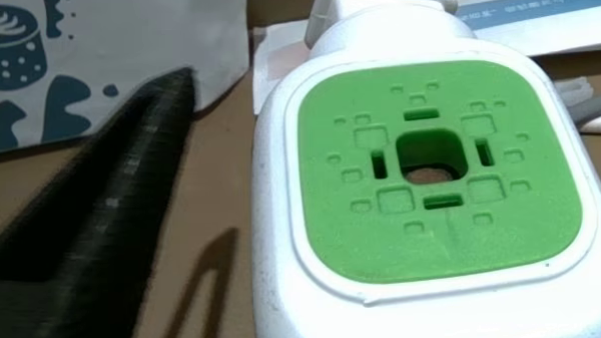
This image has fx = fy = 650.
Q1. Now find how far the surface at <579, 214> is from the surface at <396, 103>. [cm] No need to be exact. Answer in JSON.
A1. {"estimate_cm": 3}

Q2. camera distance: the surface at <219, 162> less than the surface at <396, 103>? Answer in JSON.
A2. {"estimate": false}

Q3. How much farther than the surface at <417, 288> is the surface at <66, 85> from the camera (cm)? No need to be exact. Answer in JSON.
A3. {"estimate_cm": 13}

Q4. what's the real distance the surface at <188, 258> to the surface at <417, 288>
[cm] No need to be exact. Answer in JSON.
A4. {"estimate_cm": 12}

